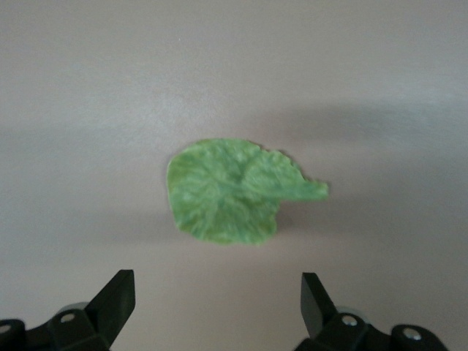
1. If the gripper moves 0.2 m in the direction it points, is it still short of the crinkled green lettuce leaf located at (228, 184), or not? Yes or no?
no
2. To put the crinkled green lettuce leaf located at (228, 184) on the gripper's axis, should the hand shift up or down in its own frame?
up
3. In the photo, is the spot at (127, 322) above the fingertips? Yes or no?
no
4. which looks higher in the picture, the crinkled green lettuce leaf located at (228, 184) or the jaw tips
the crinkled green lettuce leaf located at (228, 184)
